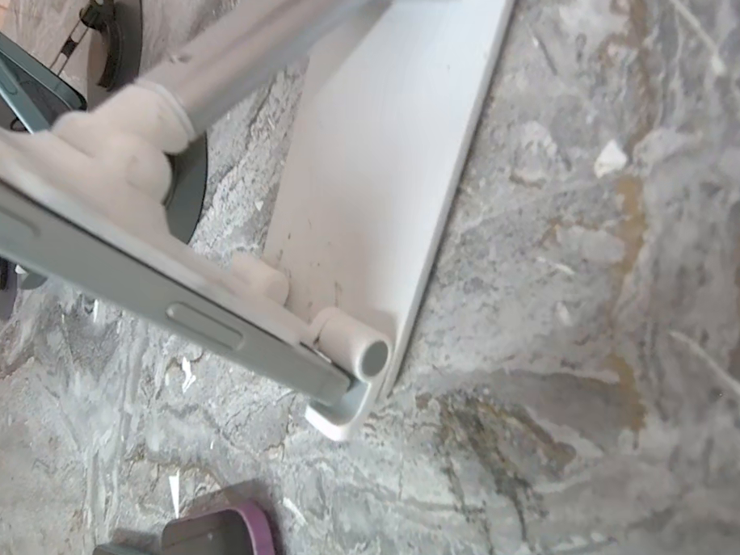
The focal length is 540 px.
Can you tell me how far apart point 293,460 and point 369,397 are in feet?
0.176

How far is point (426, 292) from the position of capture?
142 millimetres

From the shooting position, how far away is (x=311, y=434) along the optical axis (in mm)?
168

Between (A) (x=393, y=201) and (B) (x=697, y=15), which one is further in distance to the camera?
(A) (x=393, y=201)

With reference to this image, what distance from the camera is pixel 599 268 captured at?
11.2cm

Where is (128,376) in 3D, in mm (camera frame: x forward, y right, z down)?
(268, -124, 48)

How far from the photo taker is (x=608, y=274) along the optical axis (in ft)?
0.363

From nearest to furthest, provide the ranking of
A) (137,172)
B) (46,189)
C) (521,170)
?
(46,189), (137,172), (521,170)

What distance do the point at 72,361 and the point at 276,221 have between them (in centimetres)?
23.0

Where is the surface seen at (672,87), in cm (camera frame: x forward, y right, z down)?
(10.6, 5.5, -3.3)

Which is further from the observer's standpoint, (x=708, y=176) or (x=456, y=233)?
(x=456, y=233)

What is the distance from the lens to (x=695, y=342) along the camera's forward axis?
0.099 m

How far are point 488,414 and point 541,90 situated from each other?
69 mm

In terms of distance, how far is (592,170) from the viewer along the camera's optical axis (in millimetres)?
115

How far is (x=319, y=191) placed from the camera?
16.5cm

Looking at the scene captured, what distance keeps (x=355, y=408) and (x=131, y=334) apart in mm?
181

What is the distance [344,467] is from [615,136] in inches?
4.18

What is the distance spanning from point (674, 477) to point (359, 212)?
0.094 meters

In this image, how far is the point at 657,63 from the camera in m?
0.109

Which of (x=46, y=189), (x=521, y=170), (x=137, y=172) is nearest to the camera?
(x=46, y=189)

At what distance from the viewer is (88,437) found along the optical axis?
0.991ft

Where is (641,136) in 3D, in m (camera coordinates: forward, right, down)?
(0.109, 0.052, -0.025)
